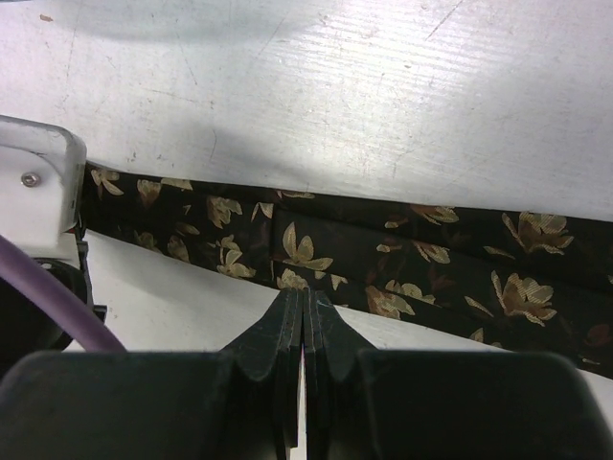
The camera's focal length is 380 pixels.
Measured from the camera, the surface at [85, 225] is 301 mm away.
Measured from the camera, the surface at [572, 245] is 178 mm away.
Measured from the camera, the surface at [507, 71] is 167 mm away.
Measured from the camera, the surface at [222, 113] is 230 mm away.
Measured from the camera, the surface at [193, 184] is 253 mm away.
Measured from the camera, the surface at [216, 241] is 255 mm away.
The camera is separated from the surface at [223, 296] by 276 mm.
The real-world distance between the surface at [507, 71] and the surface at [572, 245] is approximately 87 mm.
